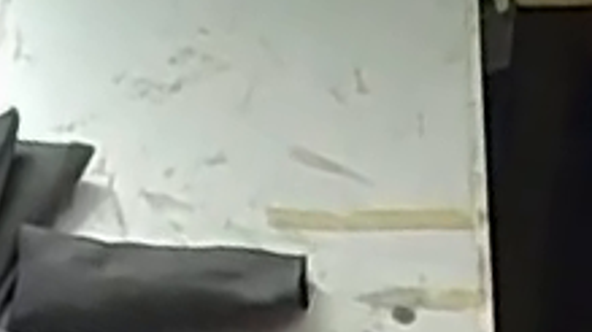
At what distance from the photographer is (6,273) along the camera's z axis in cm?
54.0

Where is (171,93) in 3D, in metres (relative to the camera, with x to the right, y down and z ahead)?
(-0.050, -0.030, 0.615)

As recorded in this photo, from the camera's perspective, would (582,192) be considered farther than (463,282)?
Yes

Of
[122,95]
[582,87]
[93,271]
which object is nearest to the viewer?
[93,271]

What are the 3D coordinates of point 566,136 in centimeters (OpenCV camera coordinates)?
(18.0, -2.0, 101.3)

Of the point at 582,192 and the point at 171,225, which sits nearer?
the point at 171,225

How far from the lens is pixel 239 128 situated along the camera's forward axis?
0.60 m

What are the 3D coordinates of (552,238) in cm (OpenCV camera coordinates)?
(18.4, 5.2, 108.7)

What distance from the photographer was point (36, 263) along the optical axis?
0.54 metres

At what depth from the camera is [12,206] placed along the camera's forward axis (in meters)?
0.56

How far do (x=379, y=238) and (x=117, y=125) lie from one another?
0.388 feet

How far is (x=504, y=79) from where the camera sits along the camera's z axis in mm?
986

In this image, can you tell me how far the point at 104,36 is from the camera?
63.7cm

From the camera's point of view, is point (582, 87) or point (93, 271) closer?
point (93, 271)

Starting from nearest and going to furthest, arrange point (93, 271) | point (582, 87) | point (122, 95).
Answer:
point (93, 271) → point (122, 95) → point (582, 87)

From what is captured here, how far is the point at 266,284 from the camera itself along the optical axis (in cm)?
51.6

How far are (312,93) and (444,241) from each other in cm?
9.4

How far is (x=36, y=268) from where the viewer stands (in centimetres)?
54.0

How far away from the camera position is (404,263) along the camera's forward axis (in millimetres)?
553

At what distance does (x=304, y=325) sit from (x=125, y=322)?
63 millimetres

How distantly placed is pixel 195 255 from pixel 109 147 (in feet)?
0.27

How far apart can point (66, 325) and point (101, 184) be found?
0.08 meters

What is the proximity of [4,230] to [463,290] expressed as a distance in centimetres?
16.9
